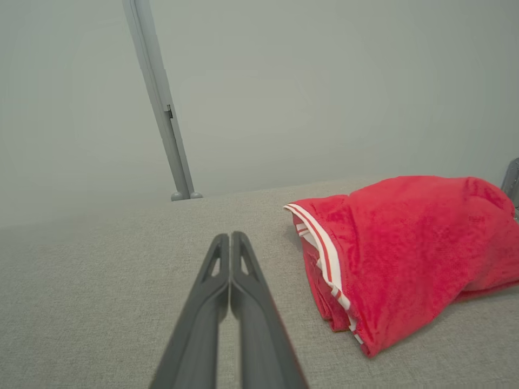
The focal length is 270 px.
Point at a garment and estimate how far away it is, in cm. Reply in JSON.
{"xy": [416, 243], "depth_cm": 24.5}
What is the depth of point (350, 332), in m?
0.233
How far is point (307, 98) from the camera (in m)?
0.688
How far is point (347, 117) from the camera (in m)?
0.707
